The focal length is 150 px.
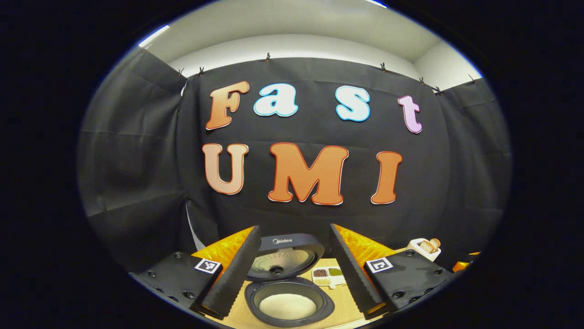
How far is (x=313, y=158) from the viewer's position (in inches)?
26.12

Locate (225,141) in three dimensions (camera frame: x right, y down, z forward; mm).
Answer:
(-372, -157, 747)

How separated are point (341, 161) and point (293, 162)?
225 mm

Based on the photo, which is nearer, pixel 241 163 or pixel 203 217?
pixel 241 163

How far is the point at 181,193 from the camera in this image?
78.8 cm

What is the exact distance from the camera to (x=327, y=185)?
0.656m

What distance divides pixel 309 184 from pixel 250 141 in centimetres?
38.3

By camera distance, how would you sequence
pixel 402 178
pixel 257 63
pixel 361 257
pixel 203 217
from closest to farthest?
pixel 361 257 < pixel 402 178 < pixel 257 63 < pixel 203 217

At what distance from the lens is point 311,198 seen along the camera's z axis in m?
0.675

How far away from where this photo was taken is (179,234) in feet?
2.294

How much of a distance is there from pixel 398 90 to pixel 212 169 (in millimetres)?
1207

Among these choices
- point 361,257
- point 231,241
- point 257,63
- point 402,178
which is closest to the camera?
point 361,257

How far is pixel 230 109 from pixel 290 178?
56.0cm

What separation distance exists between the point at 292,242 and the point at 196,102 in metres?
1.118

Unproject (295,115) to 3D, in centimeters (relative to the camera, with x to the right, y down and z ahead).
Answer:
(2.1, -28.3, 67.8)

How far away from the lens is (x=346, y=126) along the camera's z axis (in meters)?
0.633

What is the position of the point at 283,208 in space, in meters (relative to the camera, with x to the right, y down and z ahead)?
(-0.040, 0.237, 0.706)

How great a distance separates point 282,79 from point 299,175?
1.998 feet

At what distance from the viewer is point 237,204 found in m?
0.763

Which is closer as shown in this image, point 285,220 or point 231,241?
point 231,241

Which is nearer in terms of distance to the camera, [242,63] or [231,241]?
[231,241]

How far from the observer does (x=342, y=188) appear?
0.647 meters

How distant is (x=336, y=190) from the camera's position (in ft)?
2.134
